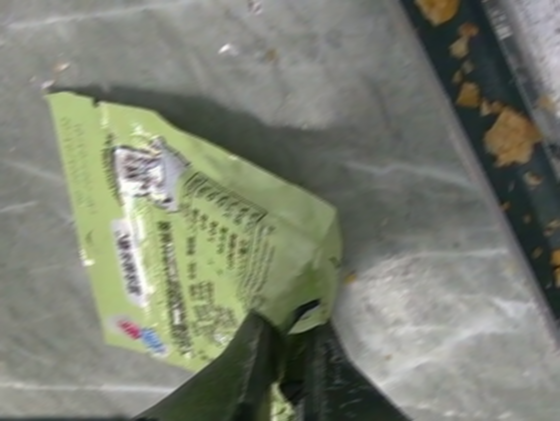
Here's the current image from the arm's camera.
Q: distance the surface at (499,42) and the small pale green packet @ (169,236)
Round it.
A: Roughly 0.10 m.
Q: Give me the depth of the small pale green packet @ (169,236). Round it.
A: Roughly 0.16 m.
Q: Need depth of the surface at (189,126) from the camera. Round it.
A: Roughly 0.15 m.
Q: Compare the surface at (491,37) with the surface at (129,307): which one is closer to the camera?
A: The surface at (491,37).
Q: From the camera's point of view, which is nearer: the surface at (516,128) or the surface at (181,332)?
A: The surface at (516,128).
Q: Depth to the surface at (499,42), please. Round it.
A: Roughly 0.13 m.
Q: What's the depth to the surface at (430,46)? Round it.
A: Roughly 0.13 m.
